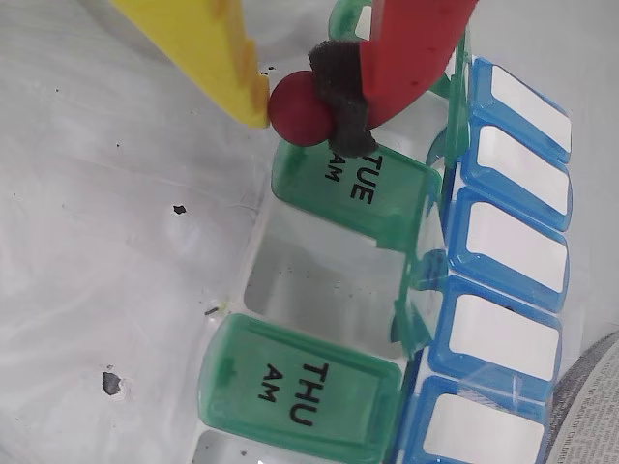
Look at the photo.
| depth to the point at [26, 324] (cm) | 11.4 |
